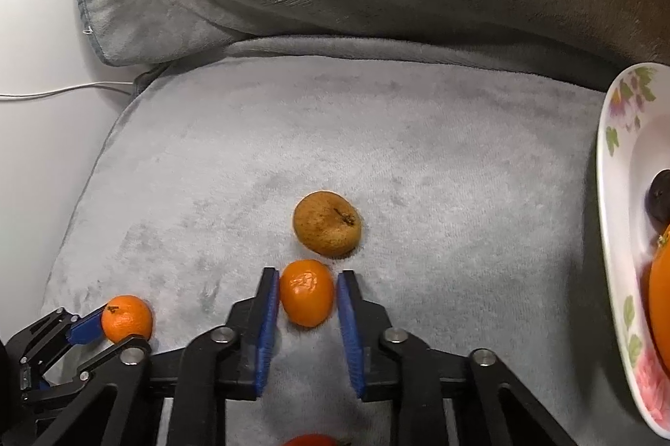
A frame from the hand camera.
If the picture were mirrored horizontally, on which side of the small orange at column 126, row 315 would the brown fruit at column 327, row 223 show up, left or right?
=> left
If you kept only the pixel columns with index below width / 2, would the small orange at column 126, row 315 still be visible?
=> yes
